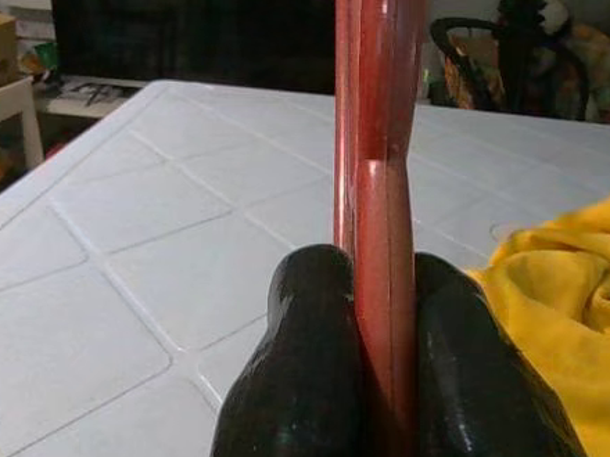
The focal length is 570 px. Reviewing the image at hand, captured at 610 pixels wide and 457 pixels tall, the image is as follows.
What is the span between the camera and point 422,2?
85mm

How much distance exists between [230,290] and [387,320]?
26.6 centimetres

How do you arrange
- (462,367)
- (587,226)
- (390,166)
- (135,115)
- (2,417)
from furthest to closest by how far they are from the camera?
(135,115)
(587,226)
(2,417)
(390,166)
(462,367)

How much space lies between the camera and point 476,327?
6.8cm

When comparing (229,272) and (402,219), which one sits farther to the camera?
(229,272)

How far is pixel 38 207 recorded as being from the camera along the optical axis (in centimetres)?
40.2

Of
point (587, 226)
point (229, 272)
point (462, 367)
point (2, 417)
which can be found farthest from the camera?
point (229, 272)

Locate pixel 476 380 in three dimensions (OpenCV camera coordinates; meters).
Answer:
(0.019, 0.017, 0.061)

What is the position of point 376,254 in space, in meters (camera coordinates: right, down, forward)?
(0.010, 0.003, 0.075)

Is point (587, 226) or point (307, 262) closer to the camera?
point (307, 262)

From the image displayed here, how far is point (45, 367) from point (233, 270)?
0.121 m

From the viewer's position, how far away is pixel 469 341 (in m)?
0.066

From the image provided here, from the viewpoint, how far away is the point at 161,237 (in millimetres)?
379

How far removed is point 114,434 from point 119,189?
0.246 meters

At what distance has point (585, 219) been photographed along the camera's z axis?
0.906ft

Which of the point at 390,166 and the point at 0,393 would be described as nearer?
the point at 390,166

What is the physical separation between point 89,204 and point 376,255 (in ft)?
1.235

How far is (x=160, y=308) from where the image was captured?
30.9 centimetres

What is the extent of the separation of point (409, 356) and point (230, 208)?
36.6 centimetres

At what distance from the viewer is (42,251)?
351mm

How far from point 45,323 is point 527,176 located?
0.447 metres

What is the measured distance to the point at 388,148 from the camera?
0.274ft

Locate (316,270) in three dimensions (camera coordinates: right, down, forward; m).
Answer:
(0.002, 0.006, 0.084)
